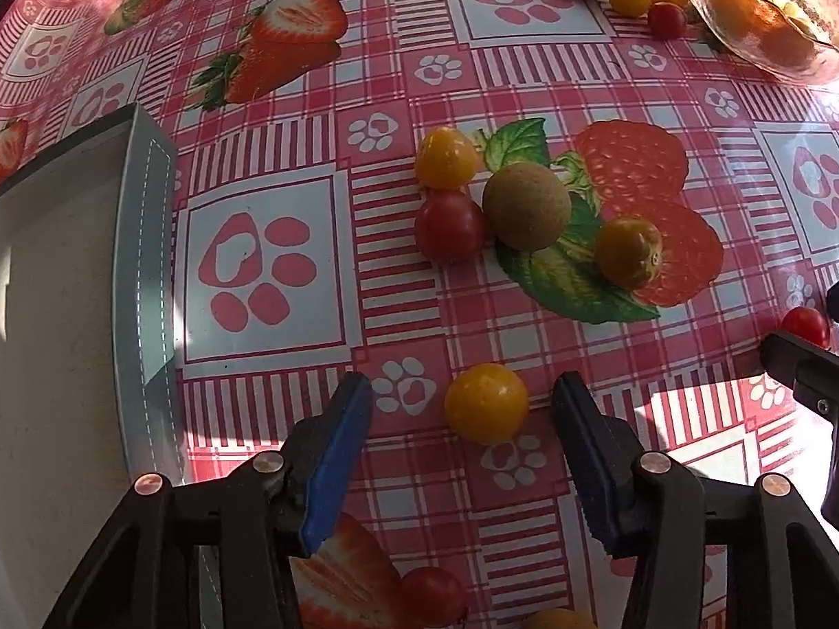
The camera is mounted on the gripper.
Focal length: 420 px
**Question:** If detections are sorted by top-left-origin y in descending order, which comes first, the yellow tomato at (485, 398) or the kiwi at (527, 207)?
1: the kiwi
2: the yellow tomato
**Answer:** 2

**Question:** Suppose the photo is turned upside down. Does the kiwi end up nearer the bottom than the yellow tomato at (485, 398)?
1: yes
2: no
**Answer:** 1

